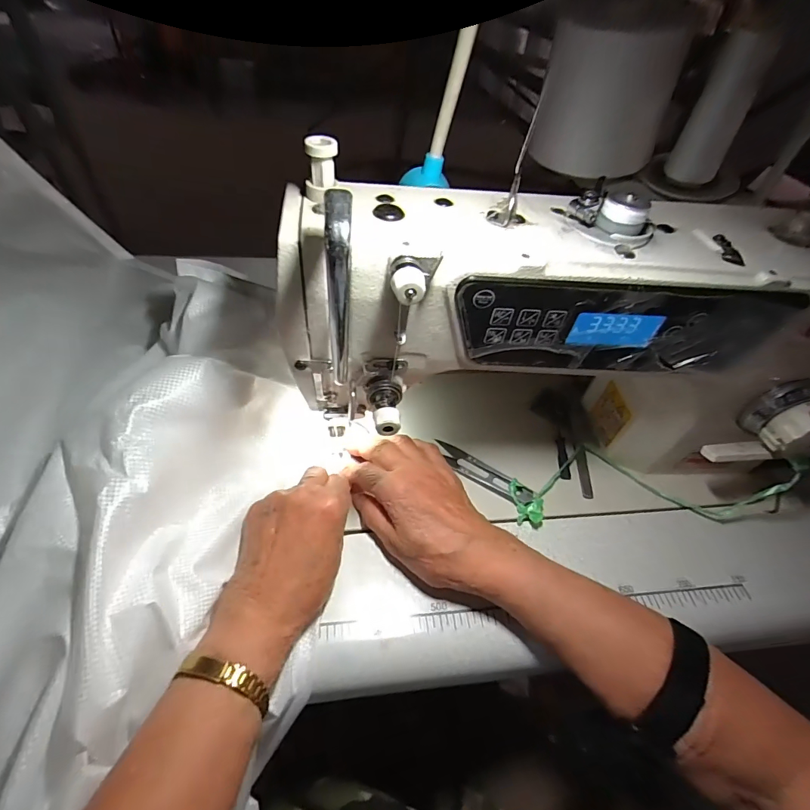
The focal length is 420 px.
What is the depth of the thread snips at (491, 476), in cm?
38.6
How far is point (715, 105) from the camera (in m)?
0.48
